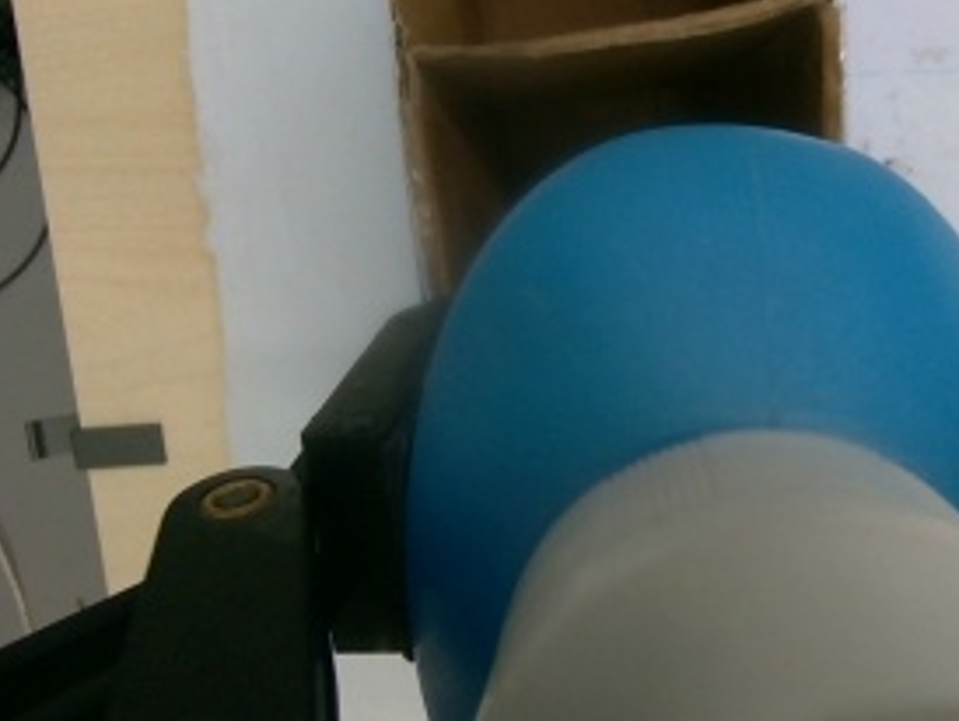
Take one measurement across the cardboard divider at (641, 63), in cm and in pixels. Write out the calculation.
Actual span ≈ 9.9 cm
Endpoints: (402, 90), (833, 43)
Span in the image = sqrt((833 - 402)^2 + (90 - 43)^2) = 434 px
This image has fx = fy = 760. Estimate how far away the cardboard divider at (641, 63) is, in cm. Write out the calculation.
Depth = focal length * actual span / span in the image = 760 * 9.9 / 434 = 17.3 cm
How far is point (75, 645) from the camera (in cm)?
6.6
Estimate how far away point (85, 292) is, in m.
0.368
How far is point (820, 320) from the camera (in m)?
0.072
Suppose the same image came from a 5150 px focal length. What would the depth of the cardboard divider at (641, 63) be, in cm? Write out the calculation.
Depth = focal length * actual span / span in the image = 5150 * 9.9 / 434 = 117.5 cm
